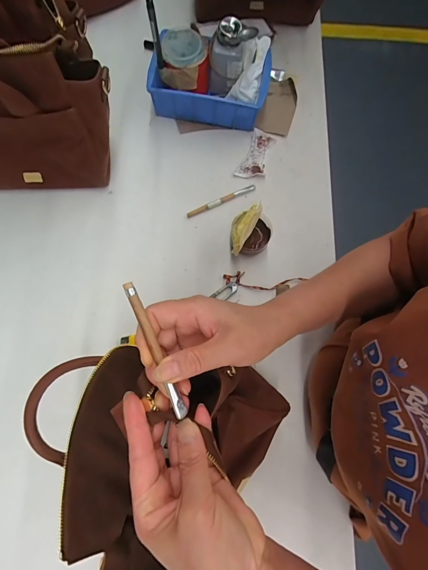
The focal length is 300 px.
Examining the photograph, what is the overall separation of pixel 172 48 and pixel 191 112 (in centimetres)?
12.2

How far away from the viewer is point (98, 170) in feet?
1.59

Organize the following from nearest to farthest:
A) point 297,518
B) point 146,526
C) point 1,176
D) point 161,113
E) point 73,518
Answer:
point 146,526
point 73,518
point 297,518
point 1,176
point 161,113

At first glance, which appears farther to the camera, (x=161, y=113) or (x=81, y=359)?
(x=161, y=113)

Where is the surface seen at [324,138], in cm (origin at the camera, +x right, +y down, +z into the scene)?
(21.6, -28.9, 58.3)

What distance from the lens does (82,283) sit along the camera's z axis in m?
0.47

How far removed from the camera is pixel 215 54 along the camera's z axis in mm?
497

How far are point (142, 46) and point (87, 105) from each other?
0.31 metres

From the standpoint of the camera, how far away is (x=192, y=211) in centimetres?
50.7

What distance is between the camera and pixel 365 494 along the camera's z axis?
24.6cm

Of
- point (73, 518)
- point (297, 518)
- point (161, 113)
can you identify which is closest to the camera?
point (73, 518)

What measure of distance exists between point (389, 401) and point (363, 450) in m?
0.06

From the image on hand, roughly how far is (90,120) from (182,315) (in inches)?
13.40

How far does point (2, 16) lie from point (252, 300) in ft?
1.70

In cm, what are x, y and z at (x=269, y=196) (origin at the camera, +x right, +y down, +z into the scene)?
(9.7, -15.6, 52.3)

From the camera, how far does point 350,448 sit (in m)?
0.28

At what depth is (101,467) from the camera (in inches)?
11.47

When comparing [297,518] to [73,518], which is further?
[297,518]

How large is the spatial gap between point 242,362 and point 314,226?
1.199ft

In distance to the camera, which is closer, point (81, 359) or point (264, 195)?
point (81, 359)

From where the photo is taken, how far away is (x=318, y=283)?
295 mm

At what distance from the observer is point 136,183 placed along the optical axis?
0.54m

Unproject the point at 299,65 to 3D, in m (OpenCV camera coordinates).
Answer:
(0.184, -0.470, 0.636)
